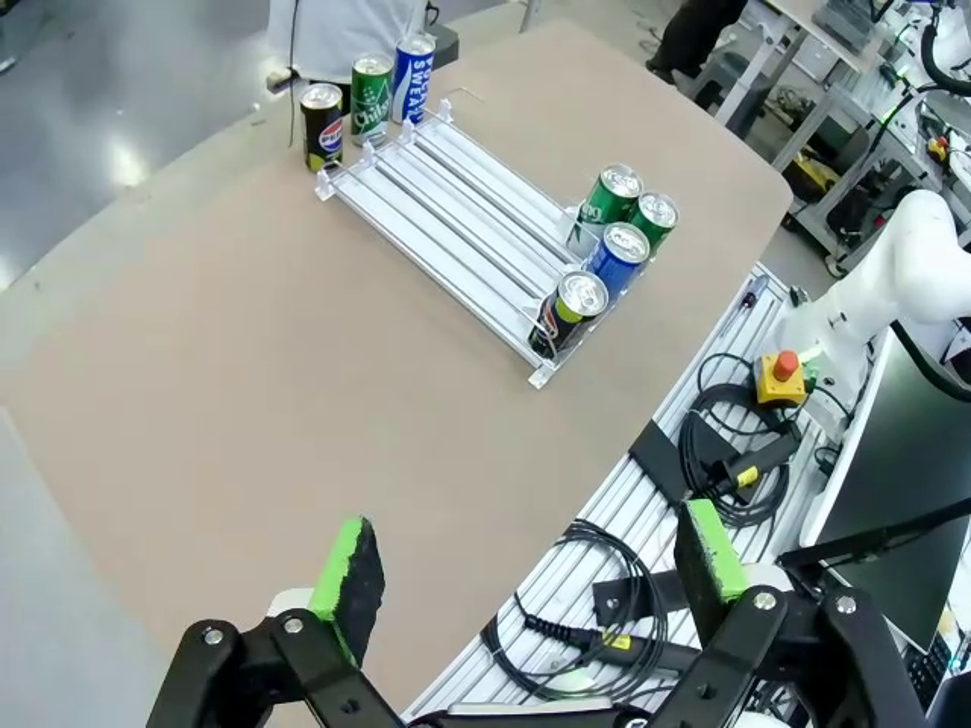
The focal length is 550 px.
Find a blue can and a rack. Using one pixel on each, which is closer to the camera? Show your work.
Blue can: at (622, 251), depth ≈ 54.0 cm
Rack: at (449, 205), depth ≈ 69.0 cm
Compare the depths: 54.0 < 69.0
Closer to the camera: blue can
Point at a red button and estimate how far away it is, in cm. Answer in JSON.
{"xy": [786, 363], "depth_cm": 77.2}
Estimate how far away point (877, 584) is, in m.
0.677
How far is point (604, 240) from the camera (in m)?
0.541
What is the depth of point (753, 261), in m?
0.781
